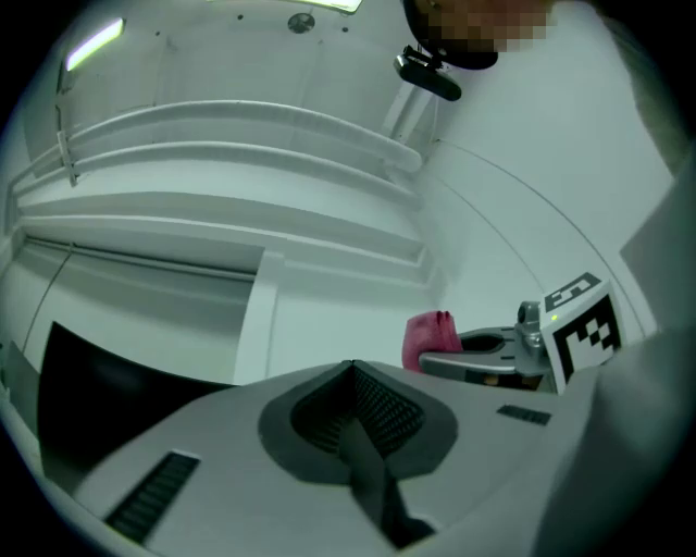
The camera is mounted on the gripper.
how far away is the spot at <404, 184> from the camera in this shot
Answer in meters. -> 1.157 meters
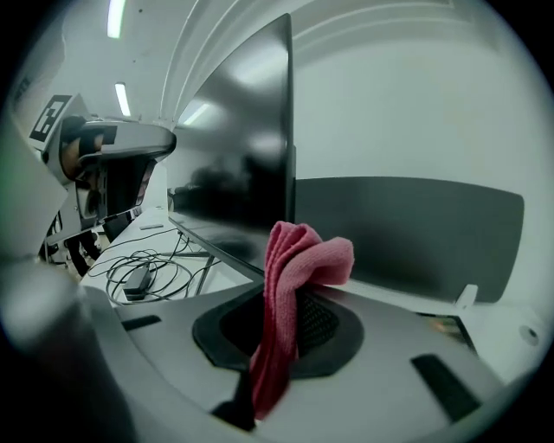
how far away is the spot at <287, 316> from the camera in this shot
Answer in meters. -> 0.082 meters
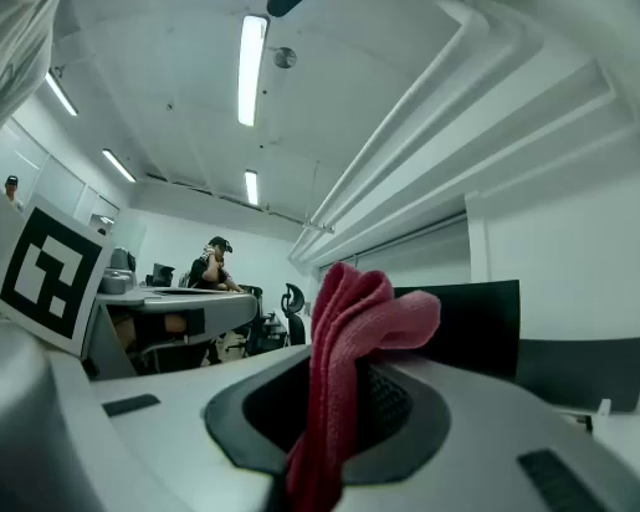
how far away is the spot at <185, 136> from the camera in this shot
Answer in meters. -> 2.606 meters
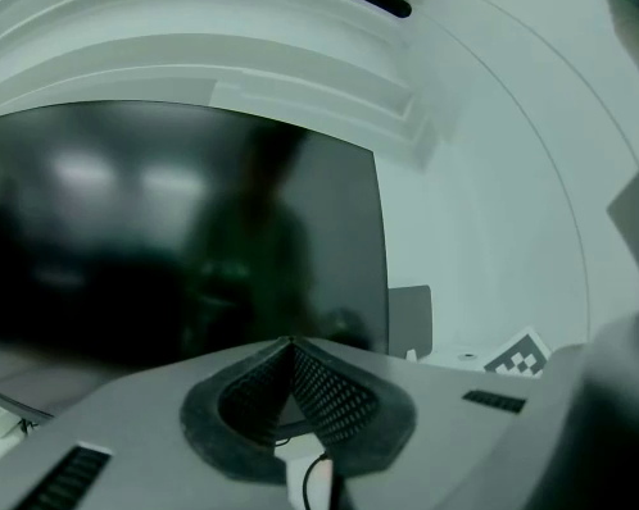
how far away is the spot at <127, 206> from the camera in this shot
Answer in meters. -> 0.122 meters
